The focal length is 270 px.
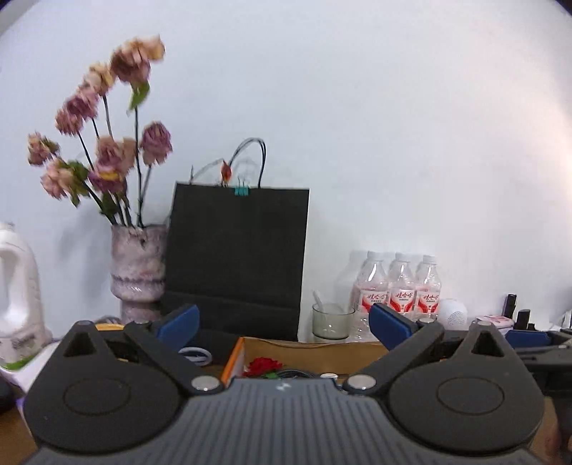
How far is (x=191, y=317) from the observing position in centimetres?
12.3

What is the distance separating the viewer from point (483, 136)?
0.519 meters

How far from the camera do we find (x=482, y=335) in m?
0.074

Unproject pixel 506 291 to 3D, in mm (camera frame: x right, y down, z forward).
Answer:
(608, 143, 533)

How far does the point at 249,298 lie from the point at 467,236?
51.9 cm

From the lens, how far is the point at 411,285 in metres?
0.510

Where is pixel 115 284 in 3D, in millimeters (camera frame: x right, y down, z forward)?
(-346, 93, 464)

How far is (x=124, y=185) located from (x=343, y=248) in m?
0.450

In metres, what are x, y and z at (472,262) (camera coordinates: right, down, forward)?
(0.462, 0.057, 0.537)

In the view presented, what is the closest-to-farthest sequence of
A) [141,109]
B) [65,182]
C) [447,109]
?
[65,182]
[447,109]
[141,109]

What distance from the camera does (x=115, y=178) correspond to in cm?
37.9

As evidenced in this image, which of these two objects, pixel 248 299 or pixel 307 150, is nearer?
pixel 248 299

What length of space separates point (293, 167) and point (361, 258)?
0.791ft

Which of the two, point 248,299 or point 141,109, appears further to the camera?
point 141,109

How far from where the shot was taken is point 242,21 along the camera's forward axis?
54.0 cm

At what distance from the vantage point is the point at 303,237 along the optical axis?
1.458ft

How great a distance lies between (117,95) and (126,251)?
1.560 feet

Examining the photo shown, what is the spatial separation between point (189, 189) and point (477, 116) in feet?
2.395

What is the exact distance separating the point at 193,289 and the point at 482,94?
0.877m

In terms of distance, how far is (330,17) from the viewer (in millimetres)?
526

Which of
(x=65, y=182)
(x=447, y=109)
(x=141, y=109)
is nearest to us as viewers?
(x=65, y=182)

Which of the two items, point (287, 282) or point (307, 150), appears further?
point (307, 150)

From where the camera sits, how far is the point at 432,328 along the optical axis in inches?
3.31
